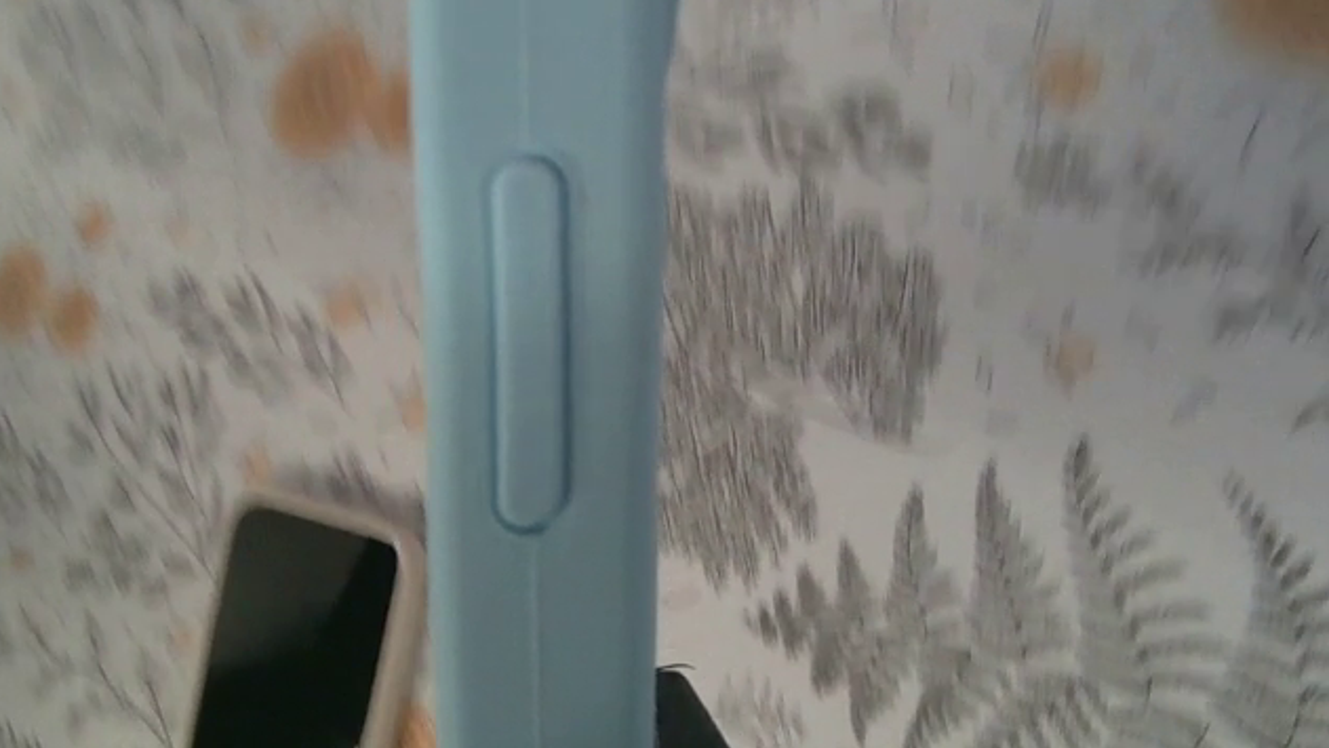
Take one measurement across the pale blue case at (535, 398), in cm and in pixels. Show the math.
Physical size ≈ 1.3 cm
Endpoints: (428, 398), (658, 398)
Size in the image = 658 − 428 = 230 px
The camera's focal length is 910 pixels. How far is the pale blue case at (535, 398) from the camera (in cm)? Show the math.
Distance from the camera = focal length × physical size ÷ size in the image = 910 × 1.3 ÷ 230 = 5.1 cm
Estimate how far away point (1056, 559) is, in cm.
20.1
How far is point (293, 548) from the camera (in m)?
0.280
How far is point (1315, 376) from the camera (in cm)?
18.4
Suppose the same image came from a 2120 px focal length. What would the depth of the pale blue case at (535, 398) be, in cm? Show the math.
Distance from the camera = focal length × physical size ÷ size in the image = 2120 × 1.3 ÷ 230 = 12.0 cm
